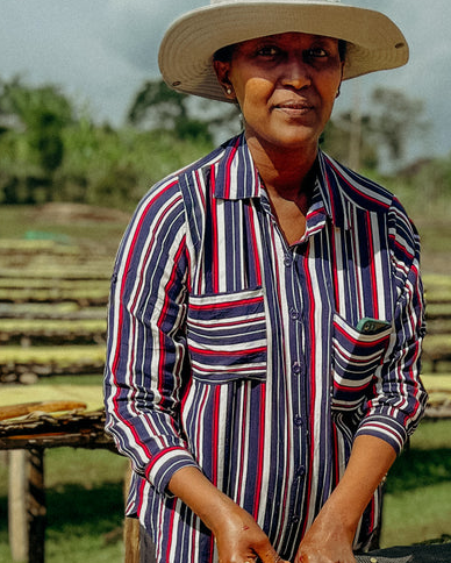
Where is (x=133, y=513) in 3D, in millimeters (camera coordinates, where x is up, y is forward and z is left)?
(-526, 2209, 210)

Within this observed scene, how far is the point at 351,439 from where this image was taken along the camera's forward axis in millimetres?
2108

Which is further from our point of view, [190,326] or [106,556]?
[106,556]

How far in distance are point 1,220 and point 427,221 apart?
14292mm

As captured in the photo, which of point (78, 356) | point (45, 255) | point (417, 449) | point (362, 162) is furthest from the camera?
point (362, 162)

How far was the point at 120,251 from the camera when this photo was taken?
208 centimetres

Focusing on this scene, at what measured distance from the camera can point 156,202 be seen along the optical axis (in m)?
2.01

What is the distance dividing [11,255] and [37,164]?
20173mm

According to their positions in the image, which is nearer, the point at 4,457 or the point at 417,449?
the point at 4,457

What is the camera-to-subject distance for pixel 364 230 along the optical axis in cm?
213

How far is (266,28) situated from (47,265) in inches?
525

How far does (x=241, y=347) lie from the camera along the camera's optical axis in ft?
6.49

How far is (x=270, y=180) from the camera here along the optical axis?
2.09 metres

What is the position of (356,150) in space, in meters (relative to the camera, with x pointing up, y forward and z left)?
(3.80, 28.75, -3.83)

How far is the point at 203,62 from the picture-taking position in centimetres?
212

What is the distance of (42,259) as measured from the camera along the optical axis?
55.3ft

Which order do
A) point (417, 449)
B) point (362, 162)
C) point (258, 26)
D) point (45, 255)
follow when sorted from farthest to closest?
point (362, 162) → point (45, 255) → point (417, 449) → point (258, 26)

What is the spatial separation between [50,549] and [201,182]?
3.54 metres

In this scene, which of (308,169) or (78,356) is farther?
(78,356)

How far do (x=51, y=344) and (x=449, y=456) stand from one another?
455 cm

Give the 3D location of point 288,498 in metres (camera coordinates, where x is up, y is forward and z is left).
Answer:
(-0.45, 2.01, -0.13)

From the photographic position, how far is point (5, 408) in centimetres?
329

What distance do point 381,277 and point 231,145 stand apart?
426 mm
